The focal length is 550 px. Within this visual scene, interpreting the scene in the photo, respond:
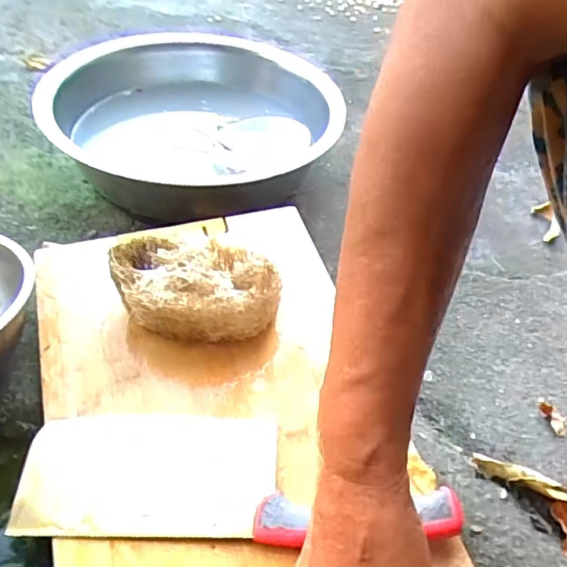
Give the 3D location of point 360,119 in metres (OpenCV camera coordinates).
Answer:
(0.125, -0.264, 0.885)

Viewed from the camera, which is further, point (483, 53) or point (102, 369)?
point (102, 369)

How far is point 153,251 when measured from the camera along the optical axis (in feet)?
1.44

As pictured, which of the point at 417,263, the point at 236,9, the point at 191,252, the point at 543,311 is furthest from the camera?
the point at 236,9

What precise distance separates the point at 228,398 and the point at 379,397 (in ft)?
0.74

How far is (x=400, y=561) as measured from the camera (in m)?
0.23

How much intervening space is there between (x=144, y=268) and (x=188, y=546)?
8.14 inches

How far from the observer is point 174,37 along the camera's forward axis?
76.0 centimetres

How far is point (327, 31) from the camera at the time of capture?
1.08 m

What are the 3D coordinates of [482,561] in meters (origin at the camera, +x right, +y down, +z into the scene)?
(0.141, 0.197, 0.390)

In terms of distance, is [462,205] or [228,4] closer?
[462,205]

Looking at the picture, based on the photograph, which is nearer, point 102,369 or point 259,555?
point 259,555

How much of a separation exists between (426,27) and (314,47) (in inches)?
34.87

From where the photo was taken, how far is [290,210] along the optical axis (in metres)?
0.57

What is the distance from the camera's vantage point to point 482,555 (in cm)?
39.2

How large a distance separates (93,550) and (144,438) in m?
0.08

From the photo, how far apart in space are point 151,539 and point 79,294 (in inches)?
8.70

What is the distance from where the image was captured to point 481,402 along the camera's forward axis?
509 mm

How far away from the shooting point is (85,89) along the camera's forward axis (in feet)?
2.35

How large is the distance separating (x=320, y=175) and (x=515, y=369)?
1.184 feet

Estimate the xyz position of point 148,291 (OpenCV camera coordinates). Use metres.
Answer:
(-0.102, 0.006, 0.414)

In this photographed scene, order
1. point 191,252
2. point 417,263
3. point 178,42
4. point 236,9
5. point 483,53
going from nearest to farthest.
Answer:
point 483,53, point 417,263, point 191,252, point 178,42, point 236,9

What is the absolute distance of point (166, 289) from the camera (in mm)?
417
